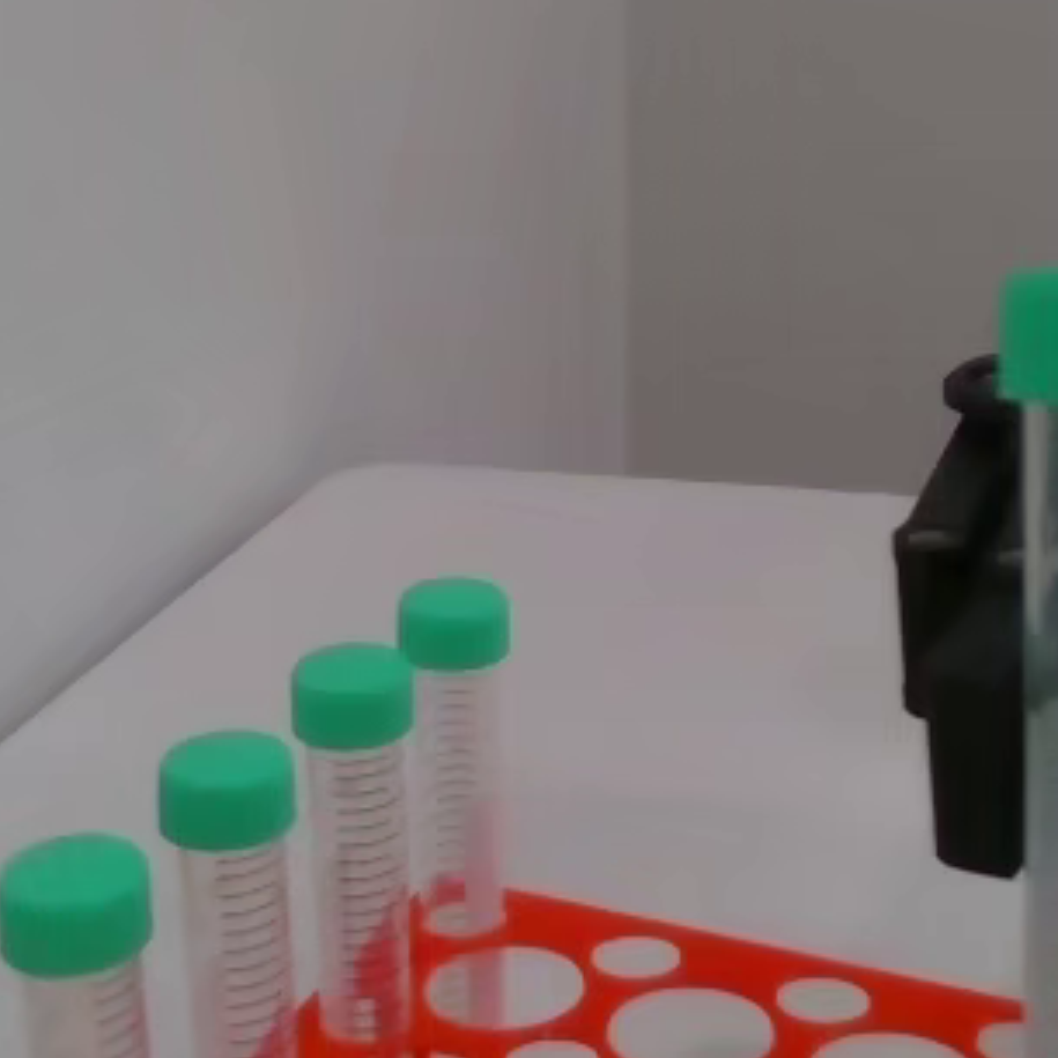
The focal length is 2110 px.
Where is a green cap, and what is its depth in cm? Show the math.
Location: (74, 889)
Edges: (68, 838), (79, 973)
Apparent size = sqrt((79 - 68)^2 + (973 - 838)^2) = 135 px
Physical size ≈ 1.9 cm
Distance = focal length * physical size / apparent size = 2110 * 1.9 / 135 = 29.7 cm
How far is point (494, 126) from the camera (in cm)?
97.9
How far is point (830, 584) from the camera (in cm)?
68.3
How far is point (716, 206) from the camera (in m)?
1.185
